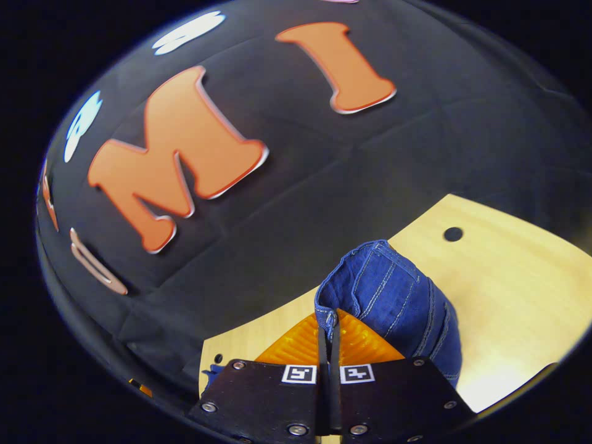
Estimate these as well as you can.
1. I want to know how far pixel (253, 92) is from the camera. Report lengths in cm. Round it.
I'd estimate 28 cm.
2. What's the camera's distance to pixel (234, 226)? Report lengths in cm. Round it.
That's 41 cm.
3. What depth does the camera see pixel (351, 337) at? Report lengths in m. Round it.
0.09 m from the camera.
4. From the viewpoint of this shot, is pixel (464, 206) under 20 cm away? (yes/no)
no
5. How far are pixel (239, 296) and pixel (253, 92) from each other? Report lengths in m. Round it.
Approximately 0.56 m.
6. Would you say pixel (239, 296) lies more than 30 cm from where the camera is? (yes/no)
yes
